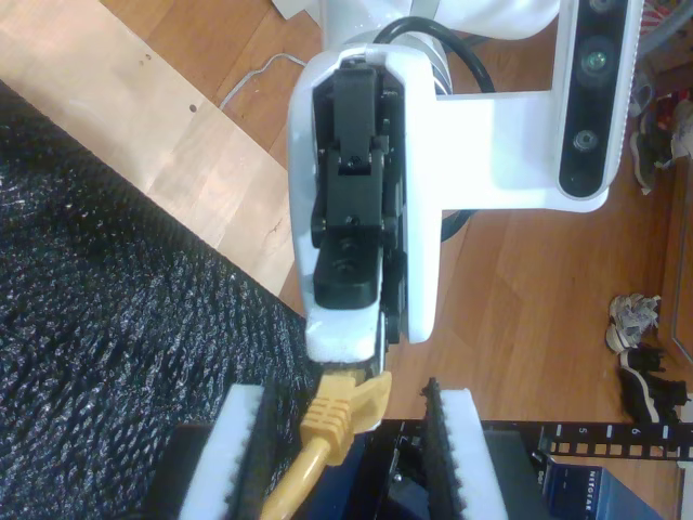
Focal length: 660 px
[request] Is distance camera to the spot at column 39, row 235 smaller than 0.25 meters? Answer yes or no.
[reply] no
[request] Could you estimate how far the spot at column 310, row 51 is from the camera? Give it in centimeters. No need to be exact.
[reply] 190 centimeters
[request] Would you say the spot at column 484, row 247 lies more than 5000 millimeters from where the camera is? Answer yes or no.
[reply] no
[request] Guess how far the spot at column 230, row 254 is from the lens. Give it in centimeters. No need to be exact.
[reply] 66 centimeters
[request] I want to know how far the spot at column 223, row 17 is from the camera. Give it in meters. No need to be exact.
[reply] 1.70 meters
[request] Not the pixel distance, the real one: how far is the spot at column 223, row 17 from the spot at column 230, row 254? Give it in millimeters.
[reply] 1219 millimeters
